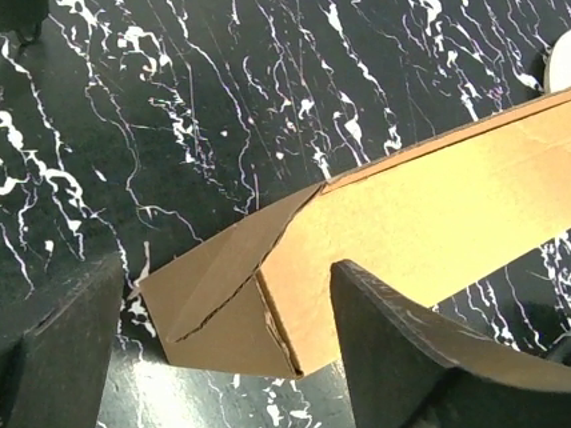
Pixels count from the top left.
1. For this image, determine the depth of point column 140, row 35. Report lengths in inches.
15.3
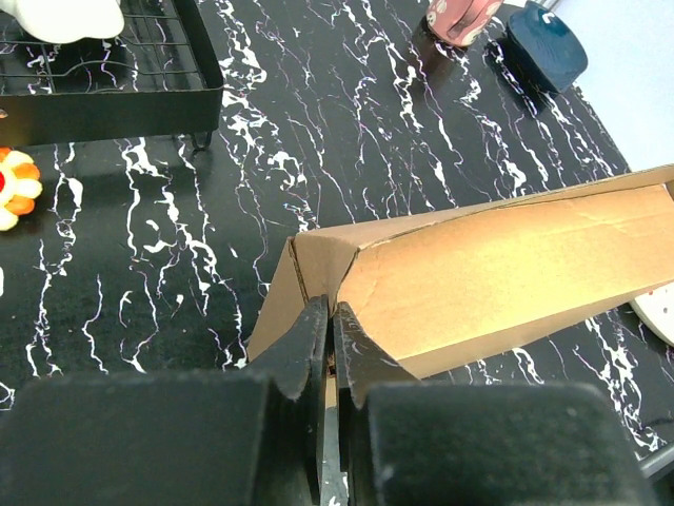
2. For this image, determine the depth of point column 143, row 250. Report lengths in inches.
12.8
